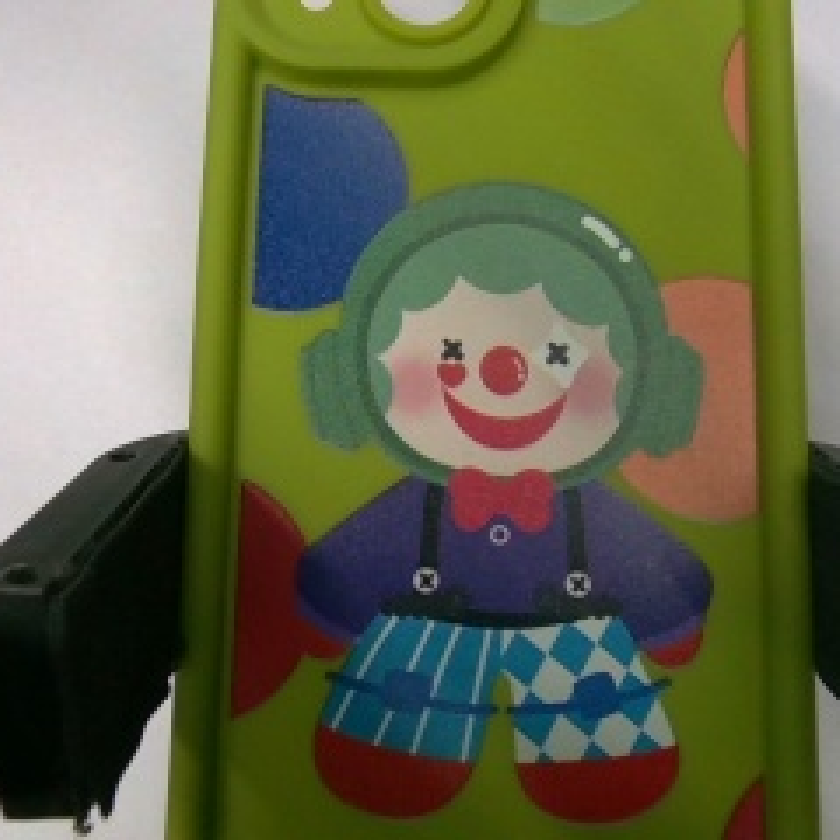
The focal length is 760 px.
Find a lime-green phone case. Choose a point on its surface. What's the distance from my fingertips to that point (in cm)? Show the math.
Where the fingertips would meet: at (472, 464), depth: about 11.2 cm
Lime-green phone case: at (498, 575), depth: about 8.0 cm
Ahead = object depth - fingertip depth = 8.0 - 11.2 = -3.2 cm
Right of the fingertips: about 0.0 cm
Down from the fingertips: about 1.0 cm
Straight-line distance = sqrt(ahead^2 + right^2 + down^2) = sqrt((-3.2)^2 + 0.0^2 + 1.0^2) = 3.4 cm
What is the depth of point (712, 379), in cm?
8.2
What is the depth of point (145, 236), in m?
0.151
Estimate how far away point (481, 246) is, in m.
0.084
